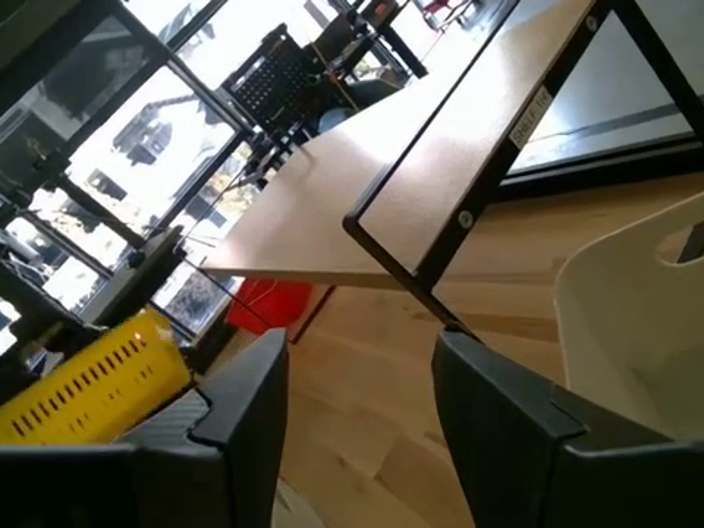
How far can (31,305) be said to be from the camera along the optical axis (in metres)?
0.428

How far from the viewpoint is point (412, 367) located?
39.9 cm

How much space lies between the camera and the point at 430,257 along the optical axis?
0.649 ft

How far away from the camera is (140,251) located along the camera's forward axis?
119.9 cm

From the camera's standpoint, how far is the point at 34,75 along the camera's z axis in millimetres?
2601

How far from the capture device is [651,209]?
1.097 ft

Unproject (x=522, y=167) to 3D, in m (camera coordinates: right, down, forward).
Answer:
(0.157, -0.089, 0.453)

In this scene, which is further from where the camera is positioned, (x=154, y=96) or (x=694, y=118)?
(x=154, y=96)

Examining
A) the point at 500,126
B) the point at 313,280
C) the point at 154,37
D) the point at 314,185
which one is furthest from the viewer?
the point at 154,37

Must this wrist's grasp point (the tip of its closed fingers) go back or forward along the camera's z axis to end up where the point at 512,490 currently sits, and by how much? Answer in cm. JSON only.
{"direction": "back", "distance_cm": 3.6}

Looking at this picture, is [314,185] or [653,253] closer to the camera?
[653,253]

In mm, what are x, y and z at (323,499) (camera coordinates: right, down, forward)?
(-23, 182, 364)

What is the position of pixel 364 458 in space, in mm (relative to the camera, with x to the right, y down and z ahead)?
(9, 149, 365)

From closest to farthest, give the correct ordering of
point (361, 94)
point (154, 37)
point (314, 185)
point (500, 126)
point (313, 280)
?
point (500, 126), point (313, 280), point (314, 185), point (361, 94), point (154, 37)

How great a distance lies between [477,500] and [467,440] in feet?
0.033

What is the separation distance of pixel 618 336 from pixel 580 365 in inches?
1.77

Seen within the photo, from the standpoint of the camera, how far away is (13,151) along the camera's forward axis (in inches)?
103.25

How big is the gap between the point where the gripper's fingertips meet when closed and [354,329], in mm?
401

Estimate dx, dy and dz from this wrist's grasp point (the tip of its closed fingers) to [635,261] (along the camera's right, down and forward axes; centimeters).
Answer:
(12.8, -2.0, 11.9)

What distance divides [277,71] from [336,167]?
2.196 m

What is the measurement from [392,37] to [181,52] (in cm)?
138.8

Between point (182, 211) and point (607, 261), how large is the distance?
3259mm

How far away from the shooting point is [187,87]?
3129mm

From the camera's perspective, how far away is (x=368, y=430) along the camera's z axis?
38.2cm

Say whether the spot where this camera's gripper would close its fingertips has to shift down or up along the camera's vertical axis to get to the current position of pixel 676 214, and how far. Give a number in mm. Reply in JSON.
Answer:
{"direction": "up", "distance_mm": 40}

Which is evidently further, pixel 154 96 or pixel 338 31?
pixel 154 96

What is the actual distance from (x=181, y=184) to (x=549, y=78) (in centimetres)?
325.8
